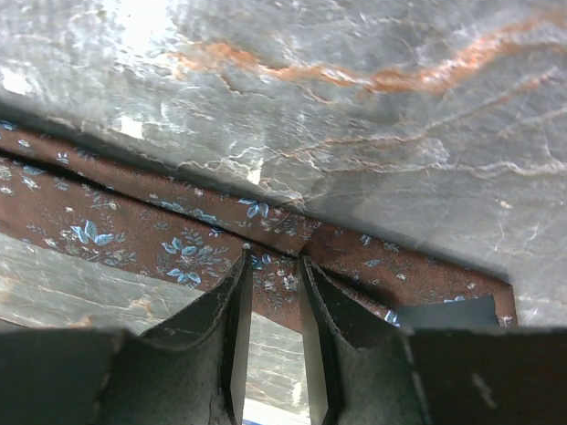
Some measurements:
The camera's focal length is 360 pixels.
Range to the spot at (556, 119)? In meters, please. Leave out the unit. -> 0.092
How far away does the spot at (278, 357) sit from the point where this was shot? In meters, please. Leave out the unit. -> 0.230
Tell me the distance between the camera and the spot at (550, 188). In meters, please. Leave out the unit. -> 0.107
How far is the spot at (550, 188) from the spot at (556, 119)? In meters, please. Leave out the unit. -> 0.024
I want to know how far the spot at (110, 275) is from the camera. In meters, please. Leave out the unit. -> 0.193
